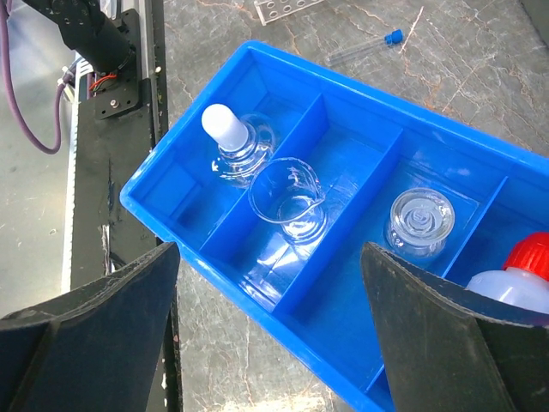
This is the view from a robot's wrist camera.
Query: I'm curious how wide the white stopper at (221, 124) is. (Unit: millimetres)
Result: 26 mm.
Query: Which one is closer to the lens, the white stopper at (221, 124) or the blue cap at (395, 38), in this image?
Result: The white stopper.
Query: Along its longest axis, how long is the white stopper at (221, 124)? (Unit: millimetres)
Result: 46 mm.
